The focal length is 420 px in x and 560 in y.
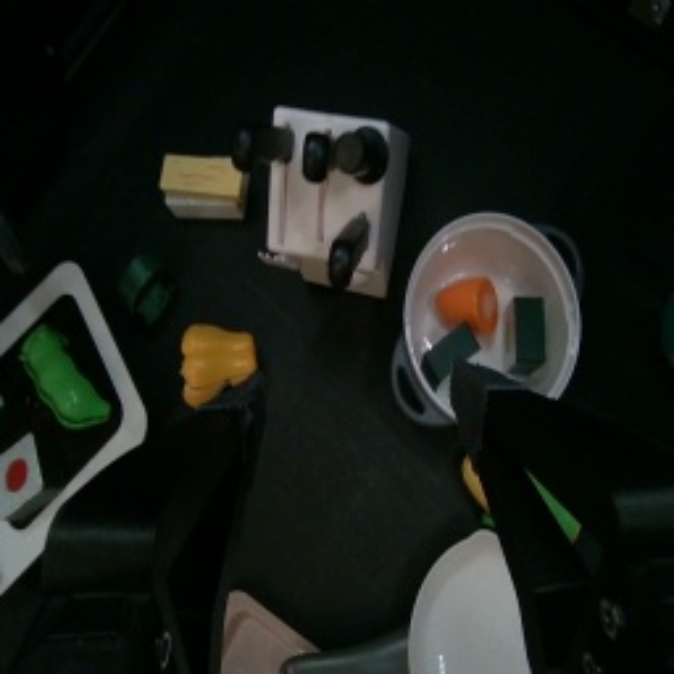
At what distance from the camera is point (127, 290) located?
367 millimetres

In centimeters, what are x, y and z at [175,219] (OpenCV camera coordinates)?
(-16.2, -8.9, 41.4)

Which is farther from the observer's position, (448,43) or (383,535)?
(448,43)

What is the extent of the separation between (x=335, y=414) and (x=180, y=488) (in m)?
0.269

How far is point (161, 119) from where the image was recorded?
445 mm

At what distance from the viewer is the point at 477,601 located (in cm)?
28.4

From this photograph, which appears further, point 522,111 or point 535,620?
point 522,111

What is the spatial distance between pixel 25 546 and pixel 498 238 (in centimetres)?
42.9

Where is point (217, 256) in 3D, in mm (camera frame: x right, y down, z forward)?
(-115, -59, 397)

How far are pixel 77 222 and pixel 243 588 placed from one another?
332 mm

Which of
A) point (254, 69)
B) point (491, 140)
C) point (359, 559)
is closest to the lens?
point (359, 559)

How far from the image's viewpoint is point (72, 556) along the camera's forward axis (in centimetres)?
7.0

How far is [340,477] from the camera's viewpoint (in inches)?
13.18

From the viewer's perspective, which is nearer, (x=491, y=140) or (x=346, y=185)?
(x=346, y=185)

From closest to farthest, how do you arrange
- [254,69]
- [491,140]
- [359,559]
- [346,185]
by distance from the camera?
[346,185]
[359,559]
[491,140]
[254,69]

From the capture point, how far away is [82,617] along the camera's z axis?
6.8cm

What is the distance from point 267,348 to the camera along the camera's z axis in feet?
1.209

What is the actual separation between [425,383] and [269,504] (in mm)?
151

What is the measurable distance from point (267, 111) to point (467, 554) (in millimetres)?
357

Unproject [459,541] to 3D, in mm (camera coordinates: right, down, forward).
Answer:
(93, 115, 311)

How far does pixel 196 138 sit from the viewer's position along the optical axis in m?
0.432

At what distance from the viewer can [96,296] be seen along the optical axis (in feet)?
1.347

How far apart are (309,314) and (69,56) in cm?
38.0
